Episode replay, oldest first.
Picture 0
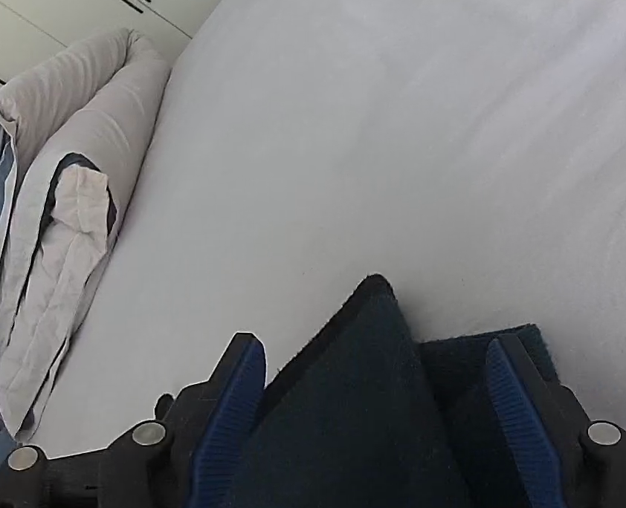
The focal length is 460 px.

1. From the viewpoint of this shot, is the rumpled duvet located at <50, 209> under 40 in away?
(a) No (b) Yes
(b)
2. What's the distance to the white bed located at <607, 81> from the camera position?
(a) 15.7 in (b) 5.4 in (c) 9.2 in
(b)
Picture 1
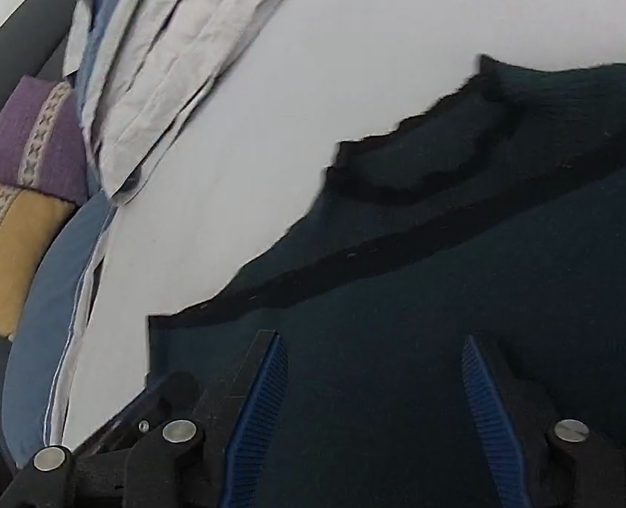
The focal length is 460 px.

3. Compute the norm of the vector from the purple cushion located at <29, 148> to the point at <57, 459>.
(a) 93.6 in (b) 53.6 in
(b)
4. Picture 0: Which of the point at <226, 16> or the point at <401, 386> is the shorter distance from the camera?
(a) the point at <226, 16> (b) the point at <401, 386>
(b)
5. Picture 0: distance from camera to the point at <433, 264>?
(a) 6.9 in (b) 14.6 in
(a)
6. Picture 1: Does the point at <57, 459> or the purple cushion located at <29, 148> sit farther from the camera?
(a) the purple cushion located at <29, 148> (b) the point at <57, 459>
(a)
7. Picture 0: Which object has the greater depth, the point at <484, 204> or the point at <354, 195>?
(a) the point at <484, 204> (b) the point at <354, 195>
(b)
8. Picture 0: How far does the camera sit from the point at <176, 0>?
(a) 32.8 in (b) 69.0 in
(b)
